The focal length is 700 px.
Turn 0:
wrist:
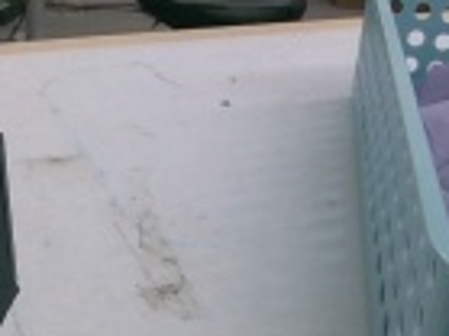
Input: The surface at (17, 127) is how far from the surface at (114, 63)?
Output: 9.6 cm.
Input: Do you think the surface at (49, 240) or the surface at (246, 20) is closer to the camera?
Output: The surface at (49, 240).
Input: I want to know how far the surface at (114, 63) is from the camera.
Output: 41.9 cm.
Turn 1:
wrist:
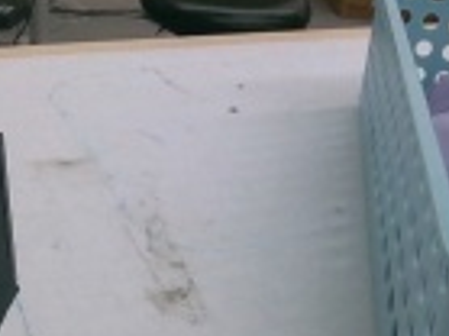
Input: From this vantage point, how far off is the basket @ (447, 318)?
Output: 15.3 cm.
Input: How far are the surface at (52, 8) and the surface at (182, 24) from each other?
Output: 134.0 cm.
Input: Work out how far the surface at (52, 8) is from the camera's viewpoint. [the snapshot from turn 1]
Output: 242.6 cm.
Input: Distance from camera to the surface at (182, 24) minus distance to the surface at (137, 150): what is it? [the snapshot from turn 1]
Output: 89.3 cm.
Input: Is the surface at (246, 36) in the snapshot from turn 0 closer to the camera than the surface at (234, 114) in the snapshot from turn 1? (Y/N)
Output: N.
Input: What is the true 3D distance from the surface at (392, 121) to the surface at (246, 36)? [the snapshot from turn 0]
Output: 25.5 cm.
